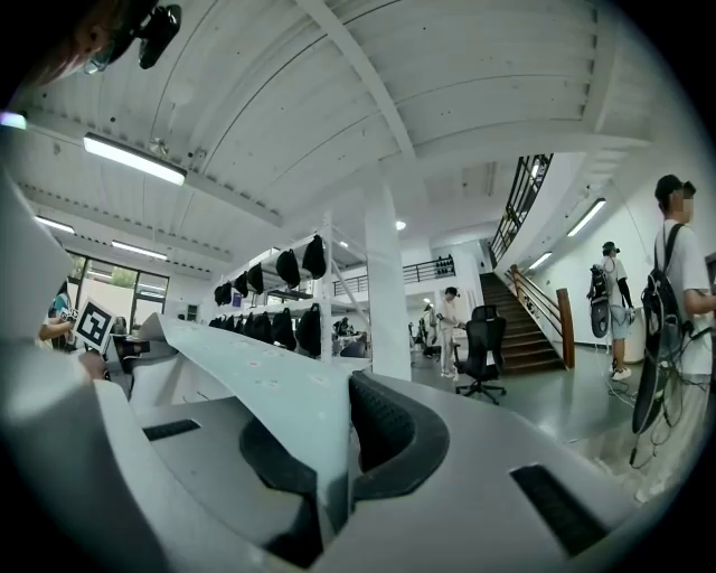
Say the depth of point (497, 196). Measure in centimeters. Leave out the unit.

441.5

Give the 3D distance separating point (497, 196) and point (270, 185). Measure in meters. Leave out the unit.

6.869

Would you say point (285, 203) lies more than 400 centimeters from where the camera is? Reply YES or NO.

NO.

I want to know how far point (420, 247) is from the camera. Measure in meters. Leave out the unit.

6.144

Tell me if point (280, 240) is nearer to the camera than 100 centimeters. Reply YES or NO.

NO.

